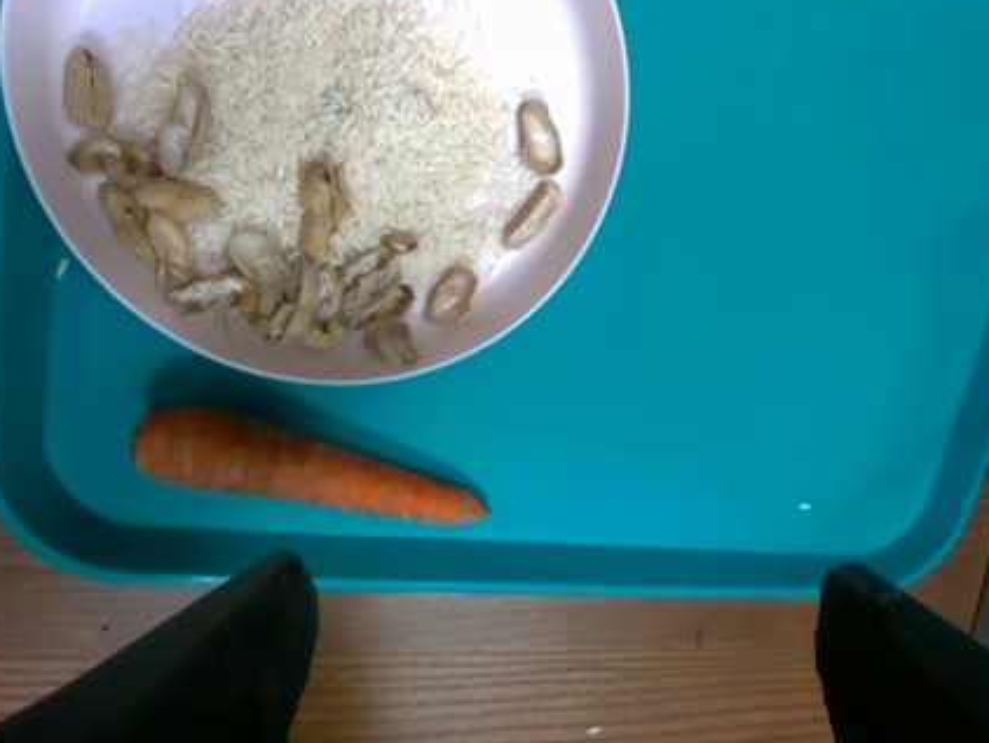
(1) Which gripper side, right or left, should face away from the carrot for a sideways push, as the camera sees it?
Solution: Right
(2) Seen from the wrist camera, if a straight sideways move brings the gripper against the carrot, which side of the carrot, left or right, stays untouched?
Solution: Left
